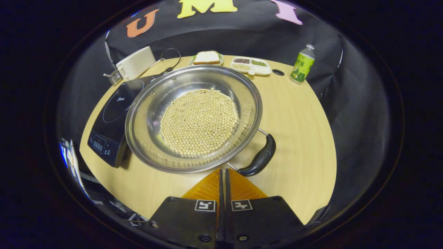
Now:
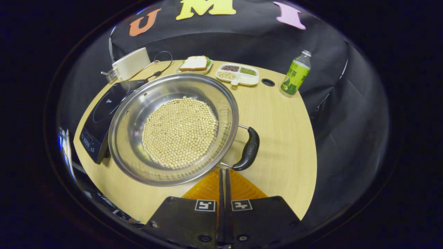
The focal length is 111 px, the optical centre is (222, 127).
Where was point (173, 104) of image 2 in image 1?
[199, 94]
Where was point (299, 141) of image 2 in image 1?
[315, 121]
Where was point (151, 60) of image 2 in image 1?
[156, 58]
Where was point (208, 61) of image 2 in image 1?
[219, 55]
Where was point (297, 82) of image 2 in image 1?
[305, 71]
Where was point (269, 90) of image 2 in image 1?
[281, 78]
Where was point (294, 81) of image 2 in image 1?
[302, 70]
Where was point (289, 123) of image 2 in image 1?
[304, 106]
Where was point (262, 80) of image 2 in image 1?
[273, 70]
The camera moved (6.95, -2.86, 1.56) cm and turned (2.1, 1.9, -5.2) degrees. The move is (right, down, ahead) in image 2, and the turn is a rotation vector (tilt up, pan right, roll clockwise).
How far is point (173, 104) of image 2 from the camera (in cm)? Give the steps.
Match in image 1: (199, 94)
Lens distortion: too large to triangulate
Depth by eye ≈ 25.2 cm
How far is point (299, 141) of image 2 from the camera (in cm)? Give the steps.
Match in image 1: (315, 121)
Lens distortion: too large to triangulate
Depth by eye ≈ 24.2 cm
